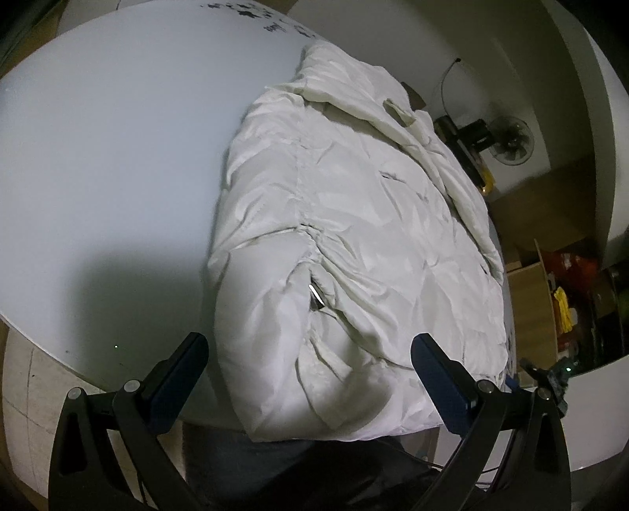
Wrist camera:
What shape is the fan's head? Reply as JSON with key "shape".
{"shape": "round"}
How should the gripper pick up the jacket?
Pinch a fold and lift gently
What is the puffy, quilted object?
A folded white jacket
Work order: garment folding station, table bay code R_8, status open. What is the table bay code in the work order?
The table bay code is R_8.
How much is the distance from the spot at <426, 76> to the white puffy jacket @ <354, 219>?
1.908 m
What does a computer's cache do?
It keeps frequently used data close at hand so it can be accessed faster.
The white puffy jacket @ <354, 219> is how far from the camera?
0.173 m
